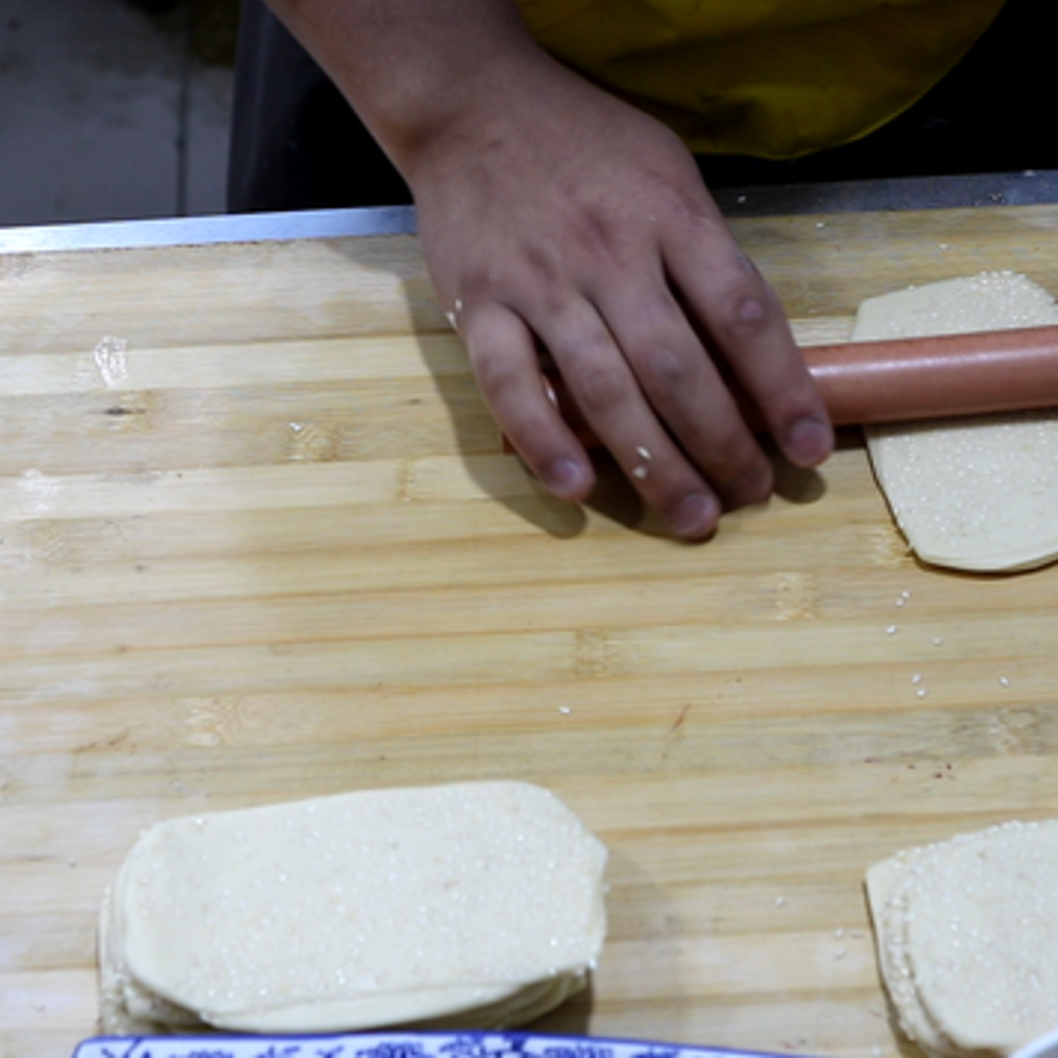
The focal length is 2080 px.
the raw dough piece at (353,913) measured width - 7.5 cm
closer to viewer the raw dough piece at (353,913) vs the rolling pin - The raw dough piece
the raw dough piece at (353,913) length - 16.2 cm
